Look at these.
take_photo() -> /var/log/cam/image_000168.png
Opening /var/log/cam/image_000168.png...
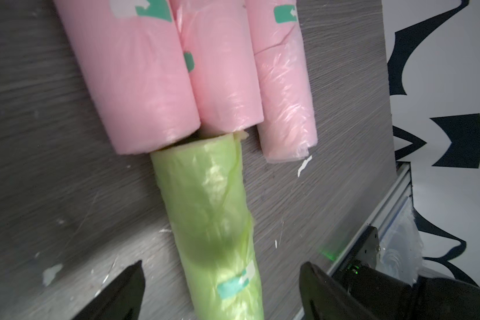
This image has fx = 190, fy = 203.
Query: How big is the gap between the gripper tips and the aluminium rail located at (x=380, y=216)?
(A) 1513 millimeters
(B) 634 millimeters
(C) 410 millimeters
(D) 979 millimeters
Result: C
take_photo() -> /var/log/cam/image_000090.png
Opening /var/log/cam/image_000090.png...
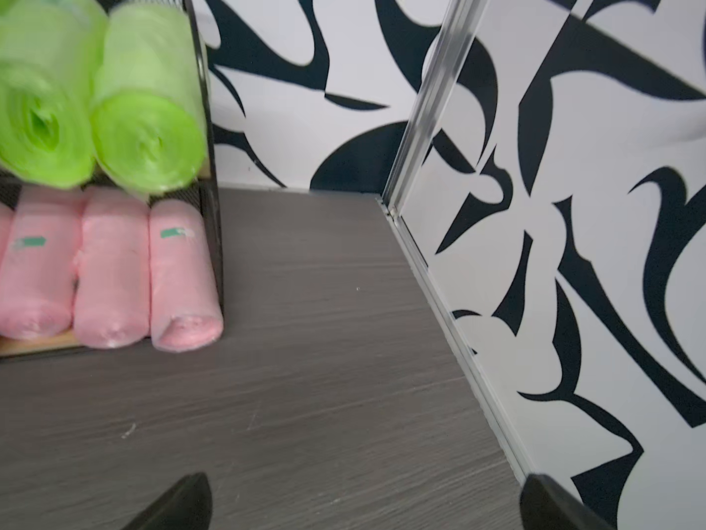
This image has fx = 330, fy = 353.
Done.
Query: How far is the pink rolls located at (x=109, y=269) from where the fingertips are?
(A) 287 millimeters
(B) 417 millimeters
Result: A
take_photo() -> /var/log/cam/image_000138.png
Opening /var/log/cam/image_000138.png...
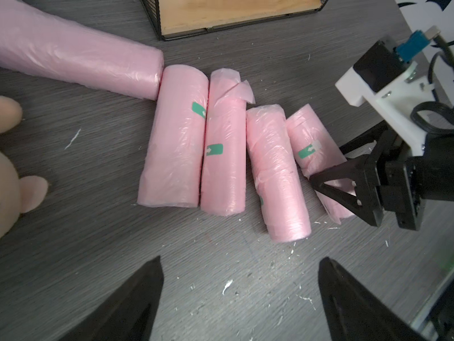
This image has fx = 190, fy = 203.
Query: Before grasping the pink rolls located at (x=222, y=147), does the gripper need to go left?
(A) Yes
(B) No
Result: A
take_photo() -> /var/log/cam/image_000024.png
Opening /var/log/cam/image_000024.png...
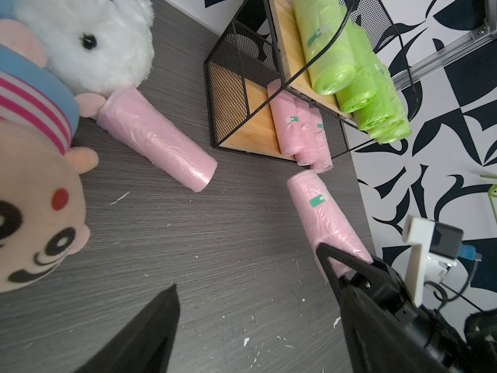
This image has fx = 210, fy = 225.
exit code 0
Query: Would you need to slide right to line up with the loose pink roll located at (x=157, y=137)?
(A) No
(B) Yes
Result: A
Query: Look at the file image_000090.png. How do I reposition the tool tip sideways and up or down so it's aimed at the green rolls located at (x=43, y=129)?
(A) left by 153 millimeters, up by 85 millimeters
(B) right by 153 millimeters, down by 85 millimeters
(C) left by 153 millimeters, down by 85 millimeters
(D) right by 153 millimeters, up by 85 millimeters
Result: A
